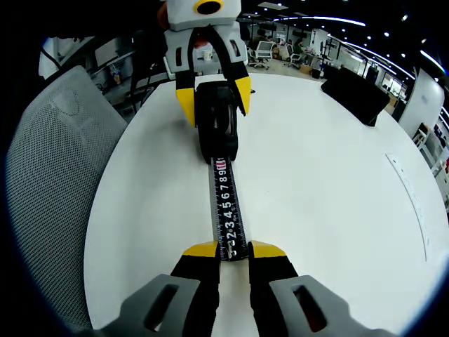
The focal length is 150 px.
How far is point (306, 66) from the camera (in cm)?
302.4
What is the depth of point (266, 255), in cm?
8.2
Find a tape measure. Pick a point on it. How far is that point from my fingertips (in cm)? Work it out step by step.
Where the fingertips would meet: pixel (234, 240), depth ≈ 12.5 cm
Tape measure: pixel (229, 225), depth ≈ 12.7 cm
Ahead = object depth − fingertip depth = 12.7 − 12.5 = 0.2 cm
Right of the fingertips ≈ -0.4 cm
Down from the fingertips ≈ -1.5 cm
Total distance = √(ahead² + right² + down²) = √(0.2² + (-0.4)² + (-1.5)²) = 1.6 cm
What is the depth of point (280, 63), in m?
3.720
